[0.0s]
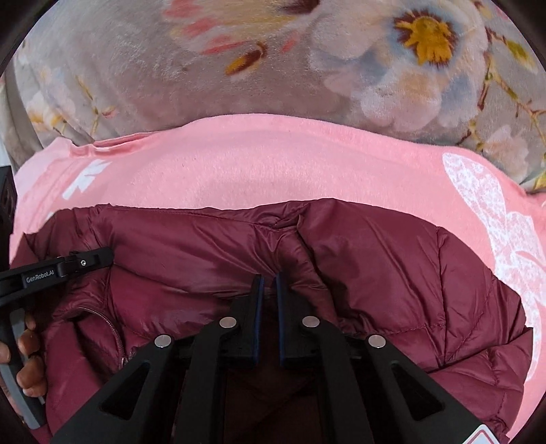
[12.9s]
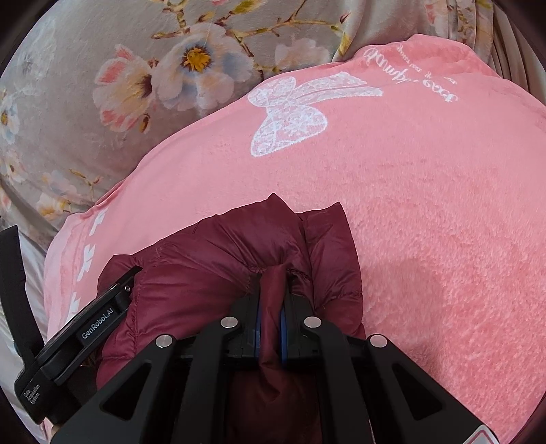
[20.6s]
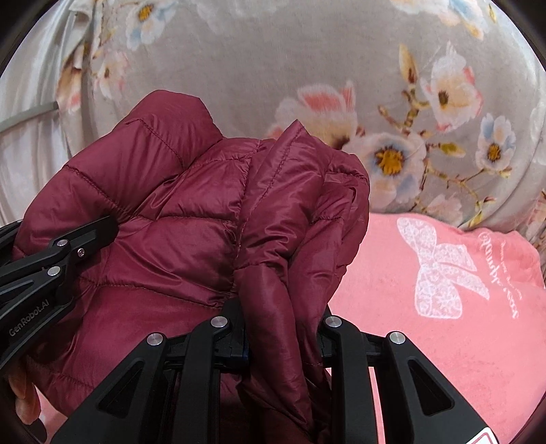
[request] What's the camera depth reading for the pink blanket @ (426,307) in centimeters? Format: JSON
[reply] {"result_cm": 26.1}
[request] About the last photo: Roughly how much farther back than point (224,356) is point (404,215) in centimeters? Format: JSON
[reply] {"result_cm": 39.2}
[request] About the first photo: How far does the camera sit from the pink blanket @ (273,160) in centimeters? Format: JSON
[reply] {"result_cm": 17.8}
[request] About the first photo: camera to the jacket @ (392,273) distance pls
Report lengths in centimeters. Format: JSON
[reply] {"result_cm": 9.2}
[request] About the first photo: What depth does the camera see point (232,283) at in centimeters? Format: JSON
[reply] {"result_cm": 11.6}
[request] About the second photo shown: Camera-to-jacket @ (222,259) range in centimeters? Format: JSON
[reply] {"result_cm": 12.5}
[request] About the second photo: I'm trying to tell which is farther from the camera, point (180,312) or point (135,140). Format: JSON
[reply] {"result": "point (135,140)"}
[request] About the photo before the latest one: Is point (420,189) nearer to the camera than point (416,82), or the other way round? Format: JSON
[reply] {"result": "point (420,189)"}
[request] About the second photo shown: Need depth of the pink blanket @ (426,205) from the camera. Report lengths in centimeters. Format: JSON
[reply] {"result_cm": 11.9}
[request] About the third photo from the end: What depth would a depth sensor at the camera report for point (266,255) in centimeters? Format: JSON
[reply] {"result_cm": 11.8}
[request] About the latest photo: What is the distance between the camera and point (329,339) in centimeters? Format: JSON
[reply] {"result_cm": 7.0}
